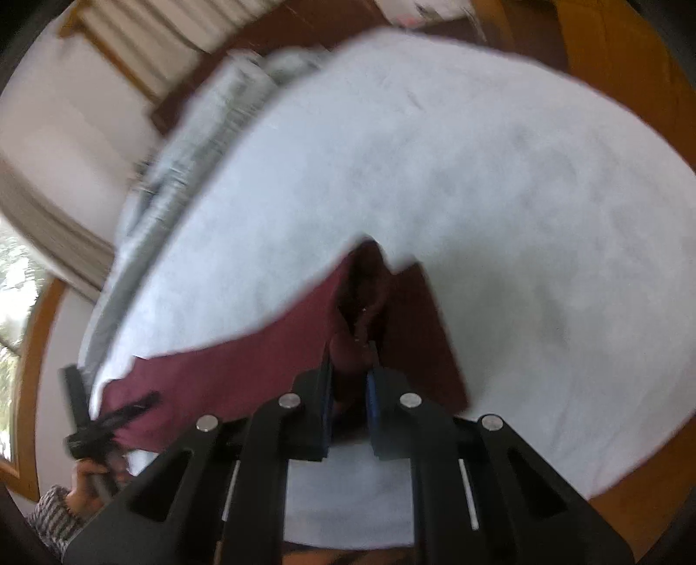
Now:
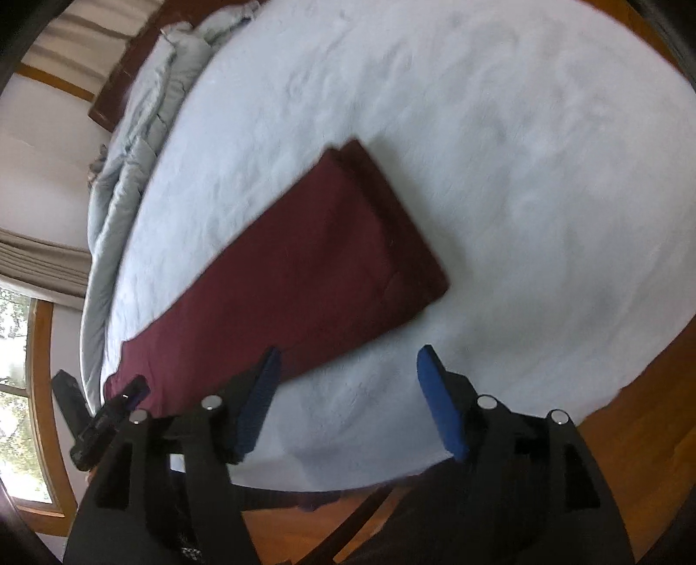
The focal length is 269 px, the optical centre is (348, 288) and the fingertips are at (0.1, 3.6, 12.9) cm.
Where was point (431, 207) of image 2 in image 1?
[471, 344]
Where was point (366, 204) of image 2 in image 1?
[415, 324]
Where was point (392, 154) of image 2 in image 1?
[445, 281]
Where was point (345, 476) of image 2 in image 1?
[348, 538]
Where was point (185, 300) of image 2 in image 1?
[217, 350]
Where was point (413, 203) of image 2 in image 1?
[455, 336]
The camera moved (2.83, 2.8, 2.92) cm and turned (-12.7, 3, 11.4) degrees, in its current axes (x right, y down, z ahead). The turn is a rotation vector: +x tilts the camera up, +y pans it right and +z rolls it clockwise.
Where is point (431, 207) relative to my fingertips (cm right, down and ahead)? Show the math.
Same point in image 1: (471, 344)
Lens distortion: too large to triangulate
Depth by eye ≈ 14.1 cm
Right of the camera ≈ 4.7 cm
Down from the camera ≈ -4.6 cm
Offset = (right, down, depth) − fingertips = (4.7, -4.6, 14.1) − (0.1, 3.6, 12.9) = (4.6, -8.2, 1.2) cm
Between the fingers? no
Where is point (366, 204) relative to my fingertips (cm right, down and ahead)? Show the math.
Same point in image 1: (415, 324)
Lens distortion: too large to triangulate
Depth by eye ≈ 16.3 cm
Right of the camera ≈ 1.2 cm
Down from the camera ≈ -5.3 cm
Offset = (right, down, depth) − fingertips = (1.2, -5.3, 16.3) − (0.1, 3.6, 12.9) = (1.1, -8.9, 3.4) cm
Between the fingers? no
